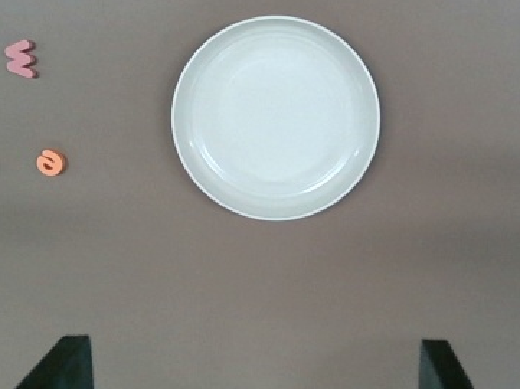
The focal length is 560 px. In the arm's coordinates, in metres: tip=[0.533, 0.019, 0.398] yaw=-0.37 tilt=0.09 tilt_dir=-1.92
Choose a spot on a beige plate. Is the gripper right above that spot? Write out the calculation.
Beige plate: pixel (277, 118)
Spot straight below the gripper: (281, 126)
Error right in the picture ≈ -0.003 m
Error up in the picture ≈ 0.008 m
Picture right, in the arm's axes = (cos(yaw), sin(yaw)) = (cos(-0.37), sin(-0.37)) = (0.932, -0.362)
Picture up, in the arm's axes = (-sin(yaw), cos(yaw)) = (0.362, 0.932)
Move = error right × picture right + error up × picture up = -0.003 × (0.932, -0.362) + 0.008 × (0.362, 0.932) = (0.000, 0.009) m
Target = tip + move = (0.533, 0.019) + (0.000, 0.009) = (0.533, 0.028) m
Distance to move = √(0.000² + 0.009²) = 0.009 m
Lined up (within 0.02 m)? 0.009 < 0.02, so yes
